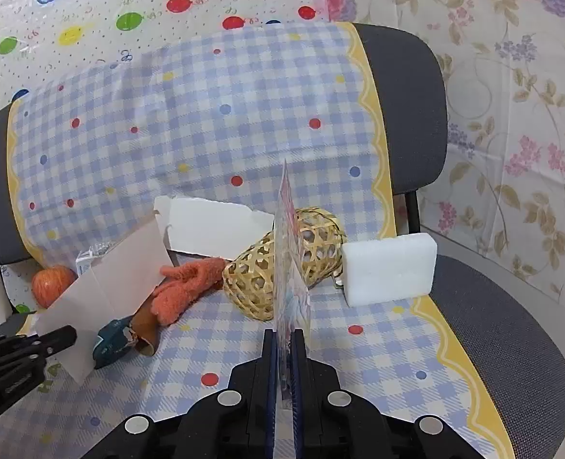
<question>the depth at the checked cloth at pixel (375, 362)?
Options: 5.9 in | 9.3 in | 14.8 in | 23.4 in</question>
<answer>9.3 in</answer>
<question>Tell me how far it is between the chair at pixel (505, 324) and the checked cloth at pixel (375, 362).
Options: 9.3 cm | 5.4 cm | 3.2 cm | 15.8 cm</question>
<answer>15.8 cm</answer>
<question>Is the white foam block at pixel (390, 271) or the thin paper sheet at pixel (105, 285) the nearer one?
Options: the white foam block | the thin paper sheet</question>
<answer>the thin paper sheet</answer>
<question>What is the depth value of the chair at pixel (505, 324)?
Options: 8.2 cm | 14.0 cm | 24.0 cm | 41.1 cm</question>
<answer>24.0 cm</answer>
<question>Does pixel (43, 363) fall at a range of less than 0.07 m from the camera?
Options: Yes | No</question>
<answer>No</answer>
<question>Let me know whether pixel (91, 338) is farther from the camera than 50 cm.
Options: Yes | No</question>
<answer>No</answer>
